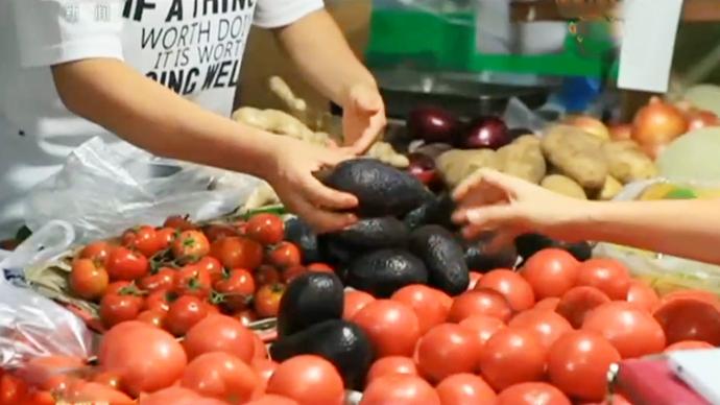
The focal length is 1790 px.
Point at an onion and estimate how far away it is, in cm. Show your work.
Position in the image: (658, 123)
Opposite edges: (632, 129), (685, 117)
Size in the image = √((685 − 632)² + (129 − 117)²) = 54 px
Actual size ≈ 7.7 cm
Distance = focal length × actual size / size in the image = 1790 × 7.7 / 54 = 255.2 cm
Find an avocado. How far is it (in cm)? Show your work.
Position in the image: (377, 187)
Opposite edges: (319, 174), (423, 200)
Size in the image = √((423 − 319)² + (200 − 174)²) = 107 px
Actual size ≈ 10.8 cm
Distance = focal length × actual size / size in the image = 1790 × 10.8 / 107 = 180.7 cm
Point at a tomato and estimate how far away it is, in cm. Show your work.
Position in the image: (142, 357)
Opposite edges: (100, 342), (182, 371)
Size in the image = √((182 − 100)² + (371 − 342)²) = 87 px
Actual size ≈ 7.8 cm
Distance = focal length × actual size / size in the image = 1790 × 7.8 / 87 = 160.5 cm
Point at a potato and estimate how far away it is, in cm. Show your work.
Position in the image: (576, 156)
Opposite edges: (547, 130), (604, 180)
Size in the image = √((604 − 547)² + (180 − 130)²) = 76 px
Actual size ≈ 9.5 cm
Distance = focal length × actual size / size in the image = 1790 × 9.5 / 76 = 223.8 cm
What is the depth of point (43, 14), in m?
1.959
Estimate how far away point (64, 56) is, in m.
1.948
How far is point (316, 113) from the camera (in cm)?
263.9
